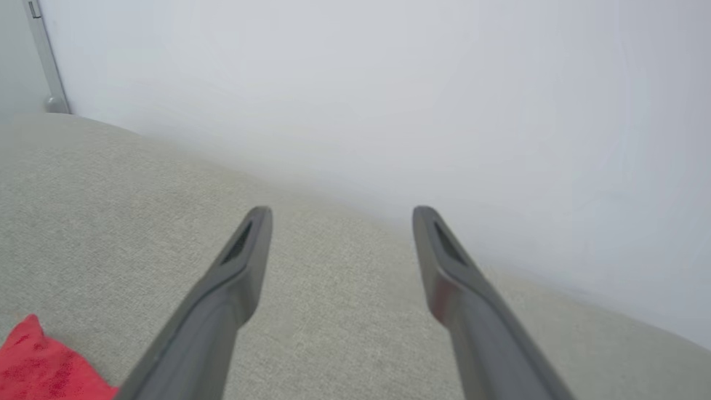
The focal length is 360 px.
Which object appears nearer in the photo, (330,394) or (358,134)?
(330,394)

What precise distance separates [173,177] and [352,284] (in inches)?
11.22

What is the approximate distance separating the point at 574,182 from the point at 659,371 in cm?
25.6

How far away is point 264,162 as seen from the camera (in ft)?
2.352

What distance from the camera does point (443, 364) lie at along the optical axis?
307 millimetres

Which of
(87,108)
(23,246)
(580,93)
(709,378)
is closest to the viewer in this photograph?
(23,246)

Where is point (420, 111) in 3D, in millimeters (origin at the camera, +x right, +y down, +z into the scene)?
(99, -136, 553)

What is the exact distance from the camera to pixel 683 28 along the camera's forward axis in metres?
0.398

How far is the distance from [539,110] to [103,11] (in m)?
0.838

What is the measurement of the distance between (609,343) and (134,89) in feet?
3.084

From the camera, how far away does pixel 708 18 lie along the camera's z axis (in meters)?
0.385

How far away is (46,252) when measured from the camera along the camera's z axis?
0.318 metres

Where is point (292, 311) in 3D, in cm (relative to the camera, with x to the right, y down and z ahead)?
(-5.7, 10.1, 31.9)

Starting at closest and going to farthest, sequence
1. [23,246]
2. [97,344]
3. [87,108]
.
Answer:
[97,344] < [23,246] < [87,108]

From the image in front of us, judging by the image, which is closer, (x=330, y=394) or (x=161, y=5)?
(x=330, y=394)

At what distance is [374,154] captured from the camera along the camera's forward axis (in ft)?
2.020

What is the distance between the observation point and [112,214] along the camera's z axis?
37.8 cm

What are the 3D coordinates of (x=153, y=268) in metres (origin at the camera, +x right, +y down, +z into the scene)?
(-0.192, 0.065, 0.329)

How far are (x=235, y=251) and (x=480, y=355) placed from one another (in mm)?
60

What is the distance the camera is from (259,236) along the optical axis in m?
0.092

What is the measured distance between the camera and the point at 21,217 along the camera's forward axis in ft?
1.145

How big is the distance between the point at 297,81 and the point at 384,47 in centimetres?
16.4

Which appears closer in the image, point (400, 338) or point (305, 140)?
point (400, 338)
